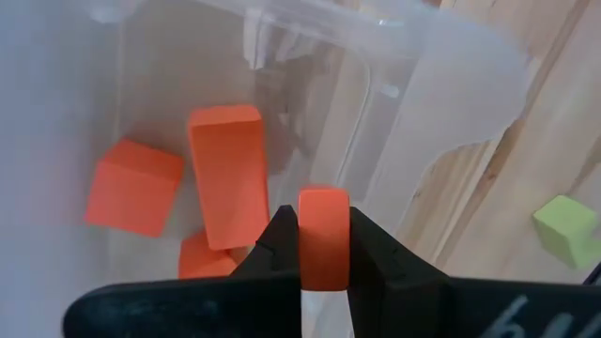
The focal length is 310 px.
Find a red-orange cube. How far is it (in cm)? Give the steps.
Pixel: (134, 189)
Opposite edges: (120, 228), (148, 145)
Apparent size = √((148 - 120)² + (228 - 145)²) = 88 px
Real size ≈ 3.8 cm
Distance from the camera = focal length · real size / apparent size = 310 · 3.8 / 88 = 13.4 cm
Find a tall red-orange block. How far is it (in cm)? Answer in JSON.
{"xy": [227, 169], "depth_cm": 12.9}
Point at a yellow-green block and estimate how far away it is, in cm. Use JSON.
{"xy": [568, 230], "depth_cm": 23.7}
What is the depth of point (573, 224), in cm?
23.7
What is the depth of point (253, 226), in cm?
14.3
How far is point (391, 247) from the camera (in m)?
0.075
